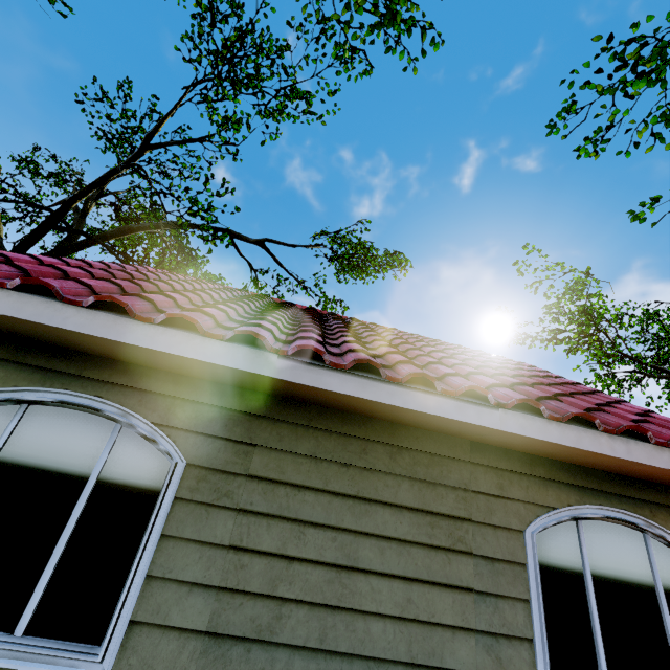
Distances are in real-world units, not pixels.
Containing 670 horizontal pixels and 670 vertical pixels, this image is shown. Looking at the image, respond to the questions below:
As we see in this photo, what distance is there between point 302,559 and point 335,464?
0.75 metres

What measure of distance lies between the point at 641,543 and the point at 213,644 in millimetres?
3913

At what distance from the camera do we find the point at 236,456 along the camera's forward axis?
281 centimetres

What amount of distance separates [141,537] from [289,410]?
1.42 metres

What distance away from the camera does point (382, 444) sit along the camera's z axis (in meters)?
3.12

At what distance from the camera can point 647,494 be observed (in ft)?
11.3

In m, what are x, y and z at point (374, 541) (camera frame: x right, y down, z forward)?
(0.32, 1.69, 2.74)

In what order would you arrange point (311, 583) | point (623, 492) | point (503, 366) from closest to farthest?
point (311, 583), point (623, 492), point (503, 366)

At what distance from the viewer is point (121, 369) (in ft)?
9.66

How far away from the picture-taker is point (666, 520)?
3.34 metres

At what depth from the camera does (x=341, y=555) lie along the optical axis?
264 centimetres

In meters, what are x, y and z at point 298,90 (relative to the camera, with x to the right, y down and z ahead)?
(-1.12, -7.59, 10.40)

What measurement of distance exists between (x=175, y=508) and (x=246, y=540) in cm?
60

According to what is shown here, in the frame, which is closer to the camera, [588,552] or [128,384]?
[128,384]

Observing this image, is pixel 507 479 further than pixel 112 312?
Yes

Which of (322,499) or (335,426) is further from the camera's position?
(335,426)

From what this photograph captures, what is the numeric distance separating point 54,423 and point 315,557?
7.68ft

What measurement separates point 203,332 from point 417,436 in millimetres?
2162

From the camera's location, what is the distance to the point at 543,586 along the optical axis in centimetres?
289

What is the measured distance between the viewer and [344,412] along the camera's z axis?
318cm

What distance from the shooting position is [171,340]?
8.71ft

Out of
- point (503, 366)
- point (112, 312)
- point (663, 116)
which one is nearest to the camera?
point (112, 312)

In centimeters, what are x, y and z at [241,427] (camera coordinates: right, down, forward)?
(-82, 81, 293)
